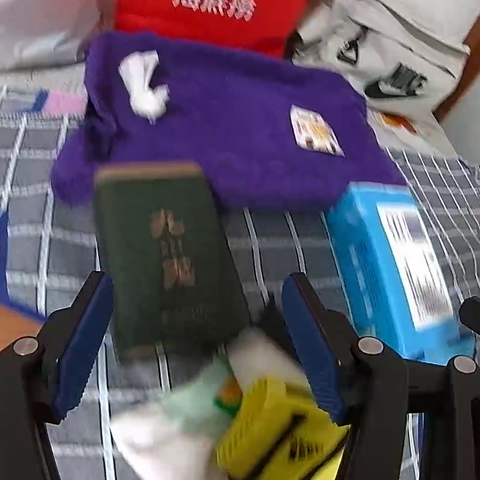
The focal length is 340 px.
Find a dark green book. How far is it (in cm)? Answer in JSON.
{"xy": [170, 256], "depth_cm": 19.9}
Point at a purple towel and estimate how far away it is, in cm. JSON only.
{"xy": [231, 133], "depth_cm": 36.1}
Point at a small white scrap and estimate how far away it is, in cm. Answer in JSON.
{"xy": [145, 86], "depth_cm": 33.4}
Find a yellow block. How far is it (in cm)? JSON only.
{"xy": [276, 435], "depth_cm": 14.8}
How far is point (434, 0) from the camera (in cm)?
47.5
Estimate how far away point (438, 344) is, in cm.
21.4
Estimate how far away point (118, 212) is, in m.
0.21
